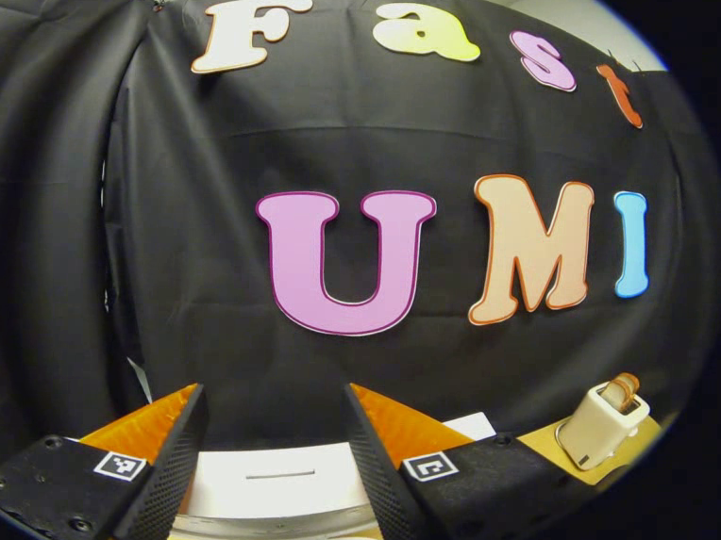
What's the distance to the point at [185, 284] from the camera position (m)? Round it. Approx. 0.45 metres.
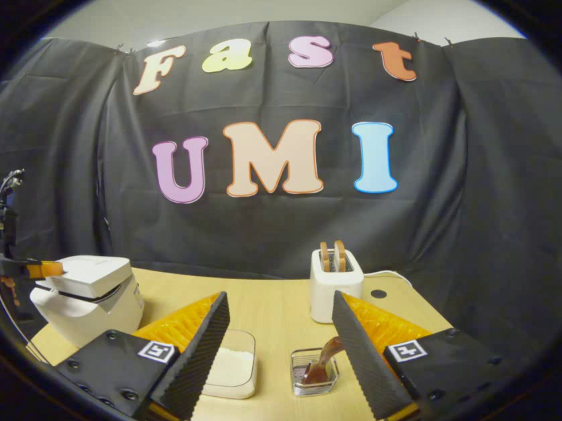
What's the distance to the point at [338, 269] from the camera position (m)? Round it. Approx. 0.53 metres.
